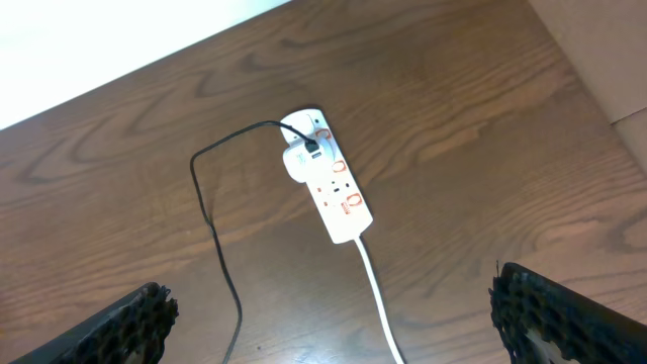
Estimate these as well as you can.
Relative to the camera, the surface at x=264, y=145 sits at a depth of 525 mm.
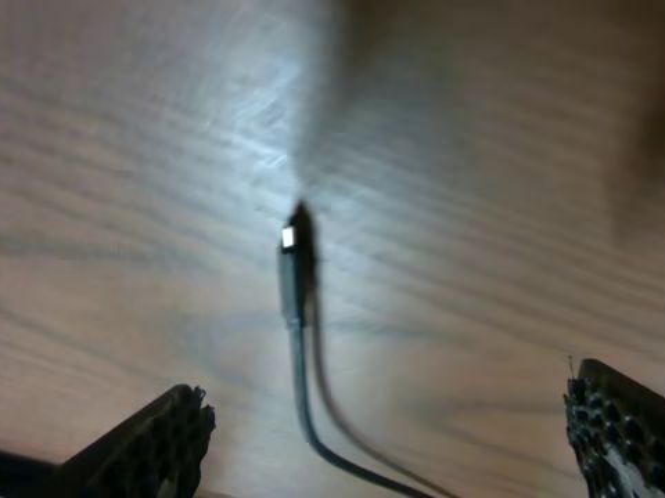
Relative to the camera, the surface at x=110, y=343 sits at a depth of 183 mm.
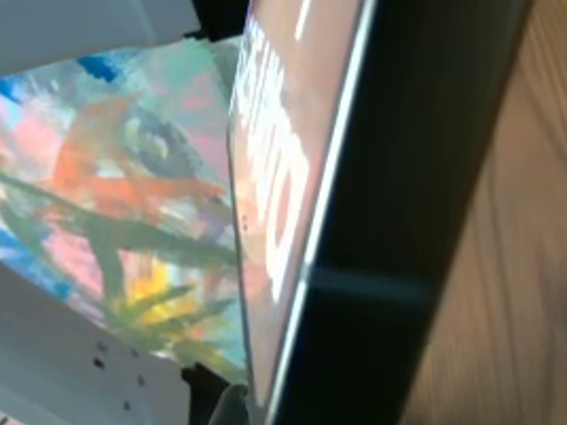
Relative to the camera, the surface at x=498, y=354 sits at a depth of 415 mm.
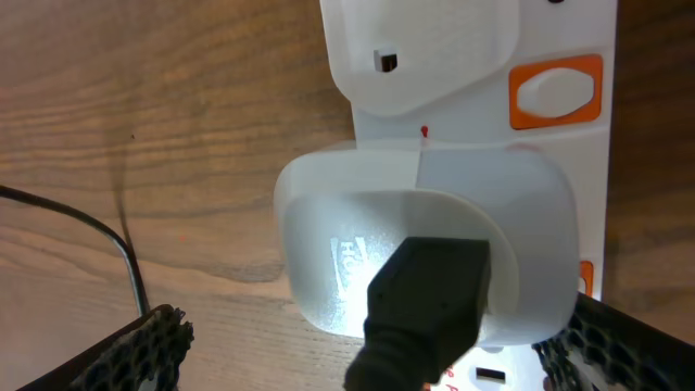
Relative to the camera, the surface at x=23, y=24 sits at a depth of 185 mm.
